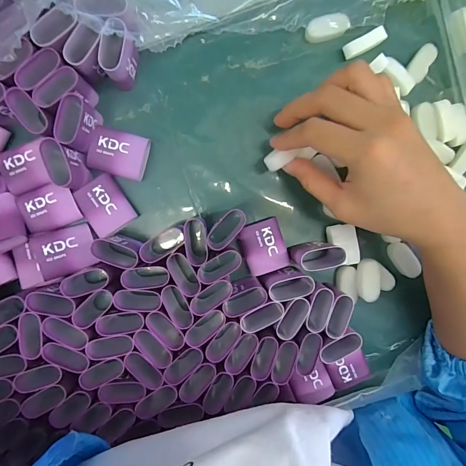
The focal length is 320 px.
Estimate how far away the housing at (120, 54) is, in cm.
23.9
